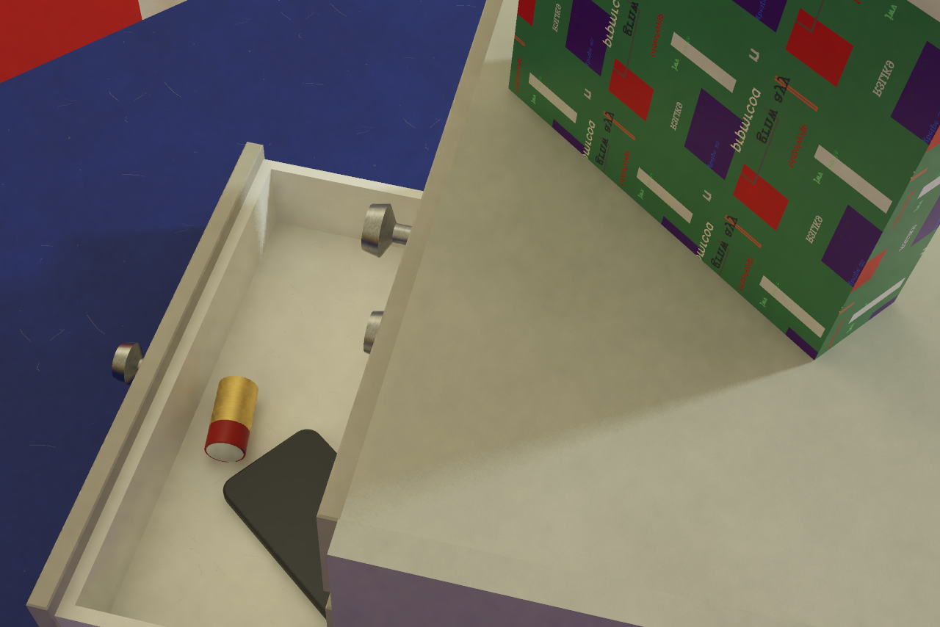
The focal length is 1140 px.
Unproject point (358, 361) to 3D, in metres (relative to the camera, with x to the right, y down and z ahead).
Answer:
(-0.077, 0.033, 0.786)

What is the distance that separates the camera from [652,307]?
49.1 cm

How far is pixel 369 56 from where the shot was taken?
39.47 inches

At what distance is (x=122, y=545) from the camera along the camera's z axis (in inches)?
26.22

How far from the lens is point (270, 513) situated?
0.704 metres

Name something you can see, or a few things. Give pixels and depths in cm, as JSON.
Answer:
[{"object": "battery", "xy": [231, 419], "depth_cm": 72.3}]

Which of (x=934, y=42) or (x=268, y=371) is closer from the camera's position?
(x=934, y=42)

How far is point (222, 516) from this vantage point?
27.96 inches

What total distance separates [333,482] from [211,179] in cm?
50.8

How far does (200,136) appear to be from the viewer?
930 millimetres

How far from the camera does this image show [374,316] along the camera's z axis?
641 mm

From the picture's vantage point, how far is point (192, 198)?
2.919 ft

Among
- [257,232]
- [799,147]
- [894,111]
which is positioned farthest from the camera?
[257,232]

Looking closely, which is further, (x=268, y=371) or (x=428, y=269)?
(x=268, y=371)

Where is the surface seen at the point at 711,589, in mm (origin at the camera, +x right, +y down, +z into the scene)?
(88, 100, 414)

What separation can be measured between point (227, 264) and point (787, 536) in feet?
1.466

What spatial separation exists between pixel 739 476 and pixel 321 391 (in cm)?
38.5

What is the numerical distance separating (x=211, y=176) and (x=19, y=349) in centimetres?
20.4
